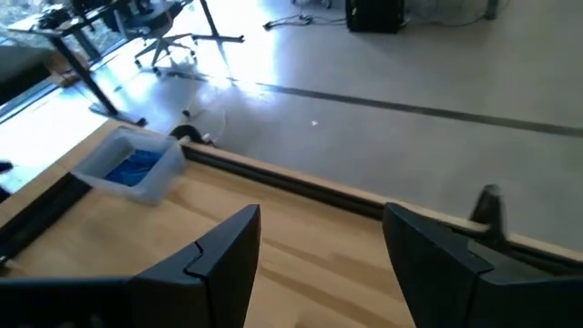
How far does the surface at (557, 246) lie from the point of view of this shot? Answer in a sentence.
Answer: In this image, the depth of the surface at (557, 246) is roughly 0.36 metres.
Need depth of the surface at (425, 152) from the camera. Answer in a sentence.
Answer: In this image, the depth of the surface at (425, 152) is roughly 1.67 metres.
Compute the depth of the surface at (400, 181) in camera coordinates. Answer in a sentence.
Answer: From where the picture was taken, the surface at (400, 181) is about 1.57 metres away.
How far back from the lens is the surface at (554, 292)? Answer in a sentence.
Answer: The surface at (554, 292) lies at roughly 0.04 metres from the camera.
